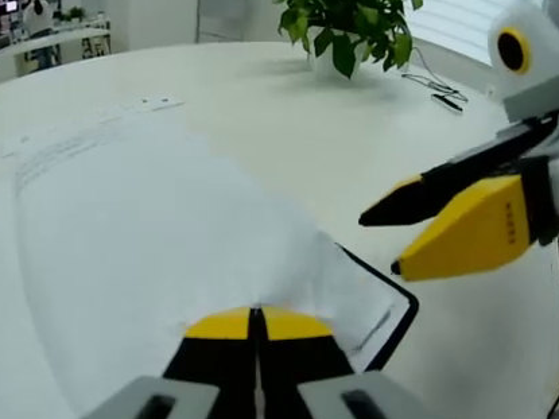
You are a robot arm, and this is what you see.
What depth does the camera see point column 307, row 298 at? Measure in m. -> roughly 0.154 meters
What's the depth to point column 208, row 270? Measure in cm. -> roughly 16.0 centimeters
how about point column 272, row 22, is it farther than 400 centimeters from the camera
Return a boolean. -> false
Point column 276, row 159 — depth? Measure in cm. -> roughly 30.2 centimeters
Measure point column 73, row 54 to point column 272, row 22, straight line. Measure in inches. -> roughly 132.4 inches
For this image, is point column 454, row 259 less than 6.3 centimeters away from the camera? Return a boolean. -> false
